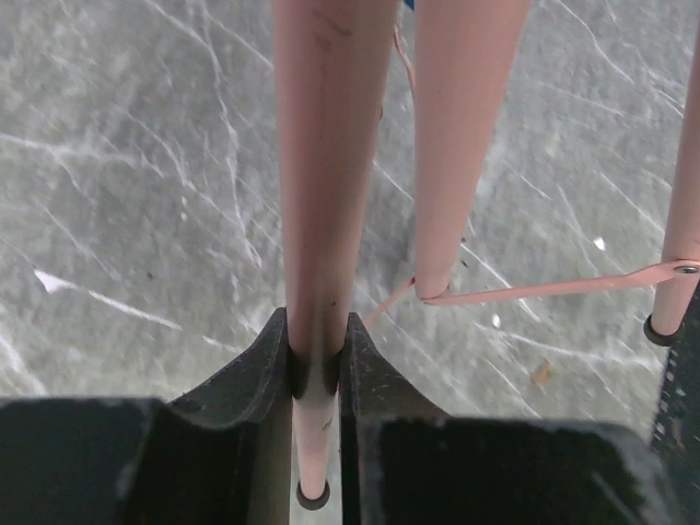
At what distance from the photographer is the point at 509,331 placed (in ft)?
1.10

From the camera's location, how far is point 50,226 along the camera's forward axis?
300 mm

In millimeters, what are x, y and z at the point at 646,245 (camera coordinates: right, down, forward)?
(231, -13, 367)

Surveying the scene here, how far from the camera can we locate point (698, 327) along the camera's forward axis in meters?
0.36

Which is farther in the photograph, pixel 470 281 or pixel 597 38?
pixel 597 38

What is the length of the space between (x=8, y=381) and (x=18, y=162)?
0.461ft

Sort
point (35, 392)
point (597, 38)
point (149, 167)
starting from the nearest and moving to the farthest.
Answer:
1. point (35, 392)
2. point (149, 167)
3. point (597, 38)

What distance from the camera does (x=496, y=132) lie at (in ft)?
1.20

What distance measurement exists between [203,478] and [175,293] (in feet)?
0.89

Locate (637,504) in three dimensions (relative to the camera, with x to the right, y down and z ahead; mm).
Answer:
(18, 16, 30)

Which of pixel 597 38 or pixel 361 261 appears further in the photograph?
pixel 597 38

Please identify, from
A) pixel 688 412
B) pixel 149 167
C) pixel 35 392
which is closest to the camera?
pixel 35 392

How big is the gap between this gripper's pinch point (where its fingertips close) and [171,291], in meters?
0.19

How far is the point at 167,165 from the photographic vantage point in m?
0.32

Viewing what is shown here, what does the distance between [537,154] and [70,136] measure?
339mm

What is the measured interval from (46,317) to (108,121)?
0.14 metres

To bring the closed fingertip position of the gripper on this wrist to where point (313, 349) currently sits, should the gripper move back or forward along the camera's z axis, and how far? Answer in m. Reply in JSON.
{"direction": "back", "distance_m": 0.040}

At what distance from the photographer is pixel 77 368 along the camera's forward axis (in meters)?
0.28

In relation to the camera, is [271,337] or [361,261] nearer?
[271,337]

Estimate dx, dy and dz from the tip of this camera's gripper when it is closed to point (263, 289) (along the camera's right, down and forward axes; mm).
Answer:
(-49, -1, 164)

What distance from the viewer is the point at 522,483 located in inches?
1.22

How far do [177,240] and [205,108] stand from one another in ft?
0.32

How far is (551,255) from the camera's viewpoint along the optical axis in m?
0.35

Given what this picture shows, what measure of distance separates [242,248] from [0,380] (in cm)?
16.3

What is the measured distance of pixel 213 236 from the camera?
315 millimetres

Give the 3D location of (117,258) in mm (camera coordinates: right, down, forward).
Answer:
(-150, -2, 302)

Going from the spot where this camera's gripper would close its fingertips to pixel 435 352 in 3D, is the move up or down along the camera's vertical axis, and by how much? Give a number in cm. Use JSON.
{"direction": "down", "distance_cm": 4.3}
